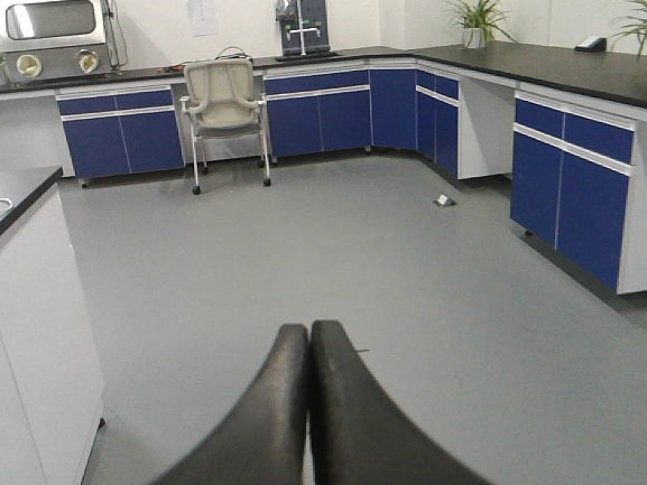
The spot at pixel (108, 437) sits 63.0 in from the camera.
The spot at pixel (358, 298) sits 88.1 in from the camera.
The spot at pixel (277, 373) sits 3.7 in from the camera.
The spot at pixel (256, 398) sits 3.4 in from the camera.
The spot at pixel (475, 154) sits 130.6 in from the camera.
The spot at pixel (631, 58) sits 100.6 in from the camera.
